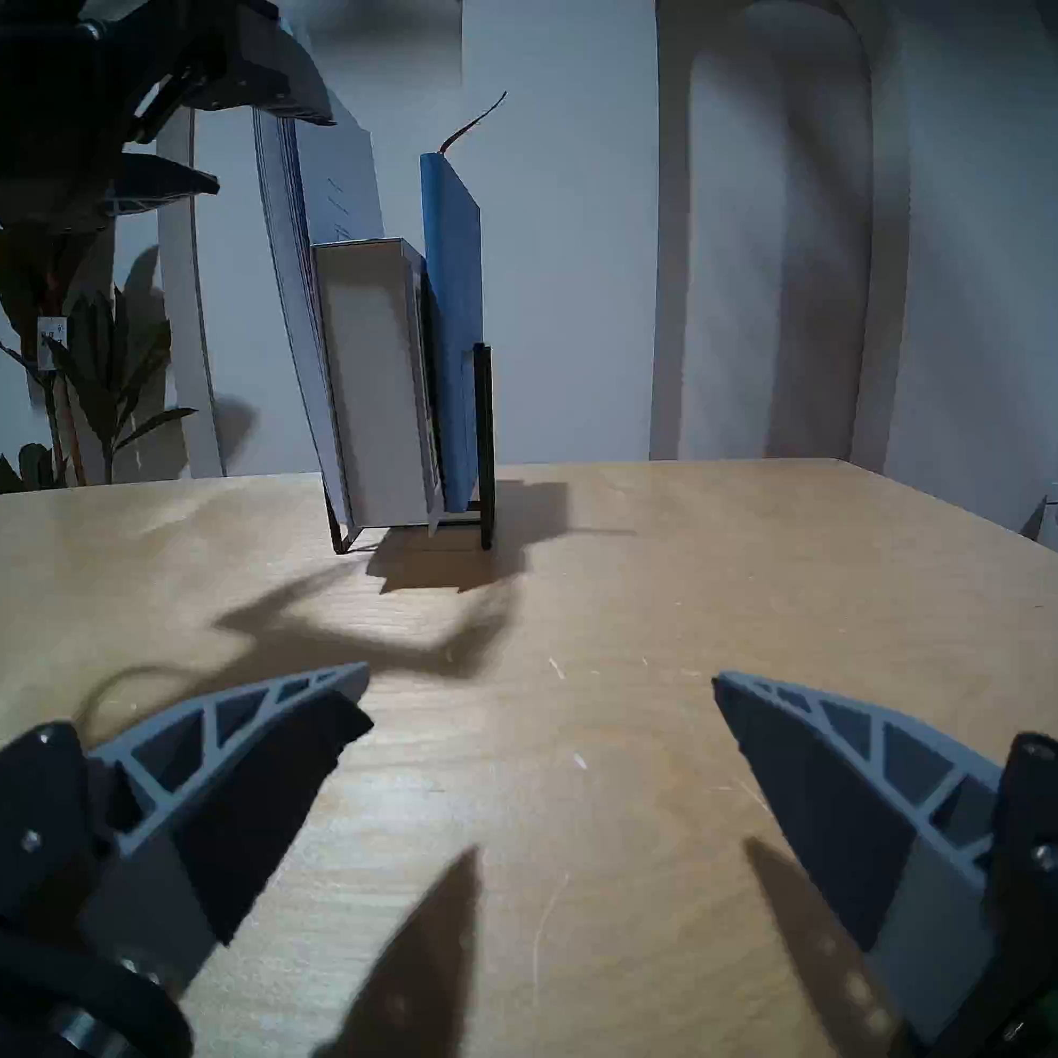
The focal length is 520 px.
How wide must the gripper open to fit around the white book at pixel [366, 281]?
5.0 cm
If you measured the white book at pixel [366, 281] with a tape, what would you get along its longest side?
14.5 cm
